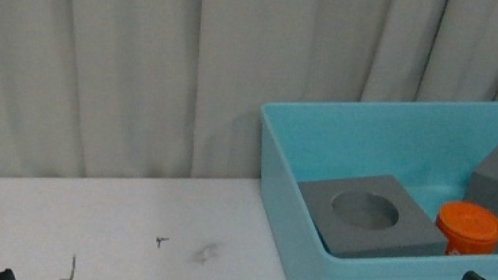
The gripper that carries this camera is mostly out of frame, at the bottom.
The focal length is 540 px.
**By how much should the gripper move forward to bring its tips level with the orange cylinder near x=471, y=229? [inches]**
9.5 inches

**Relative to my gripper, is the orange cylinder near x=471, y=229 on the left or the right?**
Right

